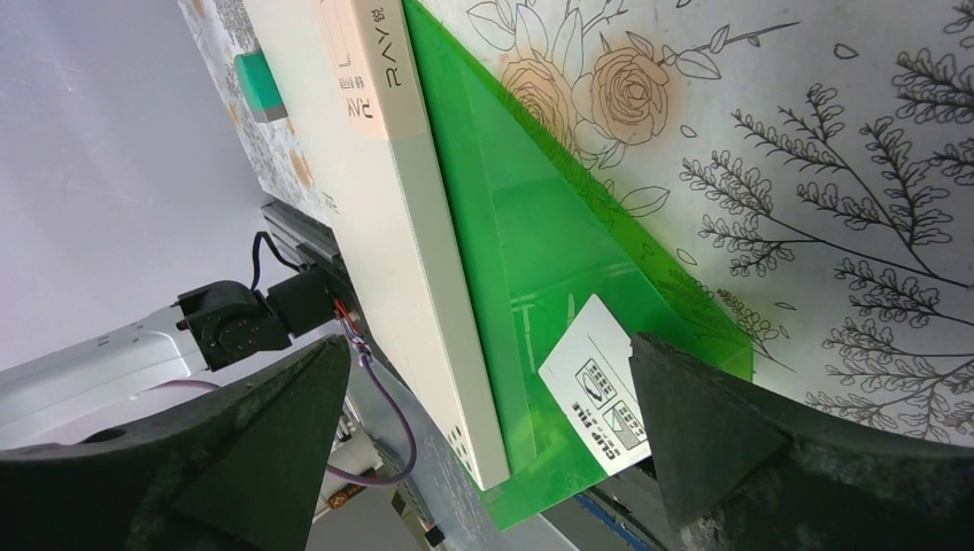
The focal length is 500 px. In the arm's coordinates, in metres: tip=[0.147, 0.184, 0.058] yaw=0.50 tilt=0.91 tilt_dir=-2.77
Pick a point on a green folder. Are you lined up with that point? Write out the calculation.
Green folder: pixel (556, 249)
Where the gripper would land, going straight down: (589, 280)
Gap right in the picture ~ -0.018 m
Gap up in the picture ~ 0.000 m
Picture right, in the arm's axes = (cos(yaw), sin(yaw)) = (cos(0.50), sin(0.50)) = (0.878, 0.479)
Picture up, in the arm's axes = (-sin(yaw), cos(yaw)) = (-0.479, 0.878)
Move = gap right * picture right + gap up * picture up = -0.018 * (0.878, 0.479) + 0.000 * (-0.479, 0.878) = (-0.016, -0.009) m
New position = tip + move = (0.147, 0.184) + (-0.016, -0.009) = (0.131, 0.175) m
Distance to move = sqrt((-0.016)**2 + (-0.009)**2) = 0.018 m
Lined up (within 0.02 m)? 0.018 < 0.02, so yes
